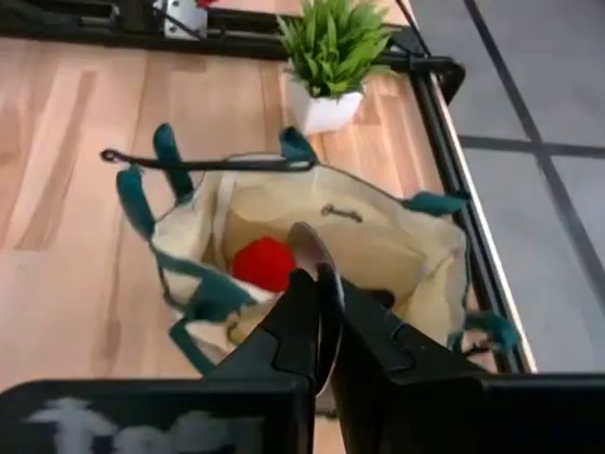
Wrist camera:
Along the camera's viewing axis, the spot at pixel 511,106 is 193.2 cm out.
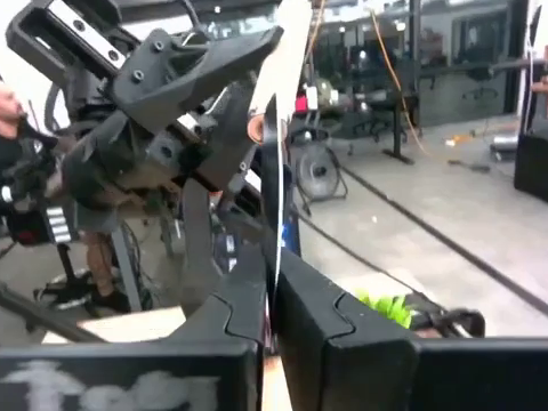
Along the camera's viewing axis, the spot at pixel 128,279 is 164.3 cm out.
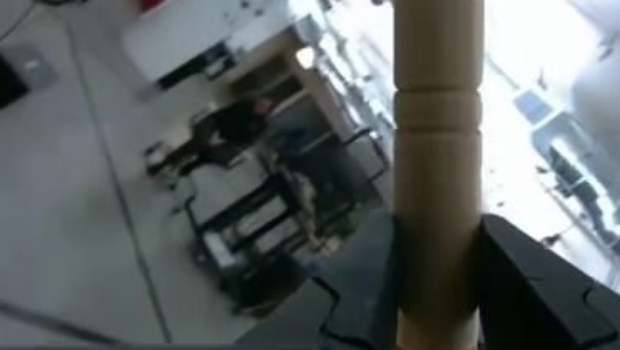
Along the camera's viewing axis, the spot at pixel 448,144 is 9.1 cm out.
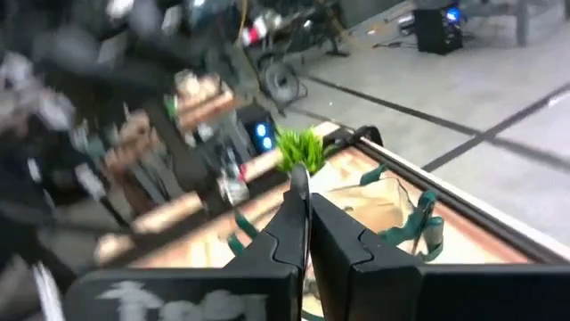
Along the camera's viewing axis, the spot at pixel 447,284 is 3.5 cm out.
